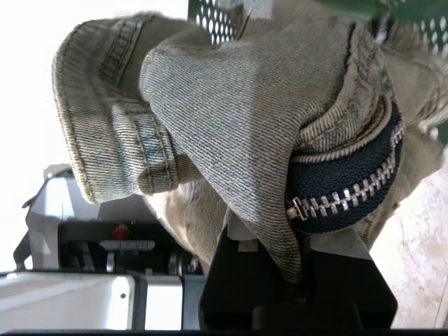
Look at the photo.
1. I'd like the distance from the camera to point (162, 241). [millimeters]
635 millimeters
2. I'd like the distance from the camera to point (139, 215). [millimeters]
619 millimeters
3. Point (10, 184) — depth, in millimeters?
964 millimeters
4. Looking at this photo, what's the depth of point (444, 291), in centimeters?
82.4 centimeters
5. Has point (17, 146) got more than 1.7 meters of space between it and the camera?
Nope
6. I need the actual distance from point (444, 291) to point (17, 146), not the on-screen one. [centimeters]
129.0 centimeters
